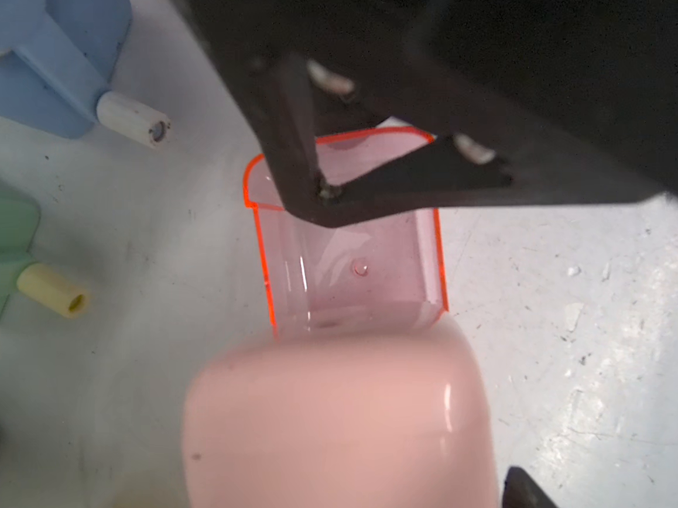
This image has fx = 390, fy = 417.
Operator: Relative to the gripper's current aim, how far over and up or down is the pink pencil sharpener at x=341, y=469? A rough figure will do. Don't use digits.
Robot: Left zero centimetres; up four centimetres.
